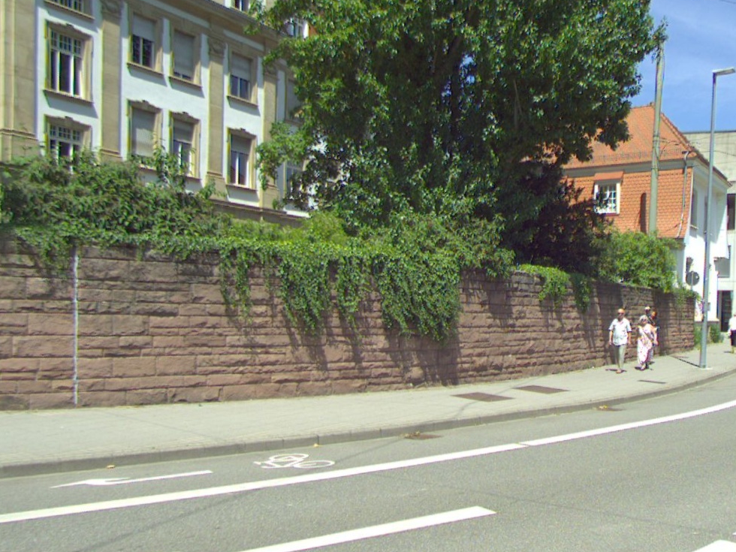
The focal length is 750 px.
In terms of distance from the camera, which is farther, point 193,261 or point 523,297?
point 523,297

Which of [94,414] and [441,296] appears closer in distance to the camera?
[94,414]

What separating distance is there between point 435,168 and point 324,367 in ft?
27.9

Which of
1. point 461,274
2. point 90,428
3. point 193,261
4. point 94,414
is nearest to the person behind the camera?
point 90,428

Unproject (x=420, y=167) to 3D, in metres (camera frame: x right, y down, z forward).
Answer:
(1.32, -2.58, 18.71)

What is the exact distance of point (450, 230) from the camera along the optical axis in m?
15.9

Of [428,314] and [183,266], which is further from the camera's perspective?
[428,314]

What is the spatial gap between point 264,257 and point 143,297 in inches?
76.4

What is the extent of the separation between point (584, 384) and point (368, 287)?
554 cm

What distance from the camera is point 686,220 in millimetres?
30776

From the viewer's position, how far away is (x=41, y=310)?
10593 millimetres

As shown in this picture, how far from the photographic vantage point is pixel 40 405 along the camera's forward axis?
1055 centimetres

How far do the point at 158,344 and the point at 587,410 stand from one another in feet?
23.6

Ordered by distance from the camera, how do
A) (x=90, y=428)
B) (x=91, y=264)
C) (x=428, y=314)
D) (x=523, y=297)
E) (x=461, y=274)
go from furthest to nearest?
(x=523, y=297) > (x=461, y=274) > (x=428, y=314) > (x=91, y=264) > (x=90, y=428)

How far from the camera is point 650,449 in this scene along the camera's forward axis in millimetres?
8570

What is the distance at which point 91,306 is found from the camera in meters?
10.9

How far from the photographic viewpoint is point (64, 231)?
35.2ft

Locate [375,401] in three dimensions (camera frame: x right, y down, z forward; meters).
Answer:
(0.14, 1.98, 12.19)

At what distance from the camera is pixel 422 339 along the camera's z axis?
14.4 meters

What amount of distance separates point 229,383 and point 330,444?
3365mm

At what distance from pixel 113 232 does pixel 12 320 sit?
1770 millimetres

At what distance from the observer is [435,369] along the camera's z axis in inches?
575

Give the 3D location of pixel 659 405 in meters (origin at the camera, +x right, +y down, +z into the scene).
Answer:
(5.39, 2.30, 13.33)
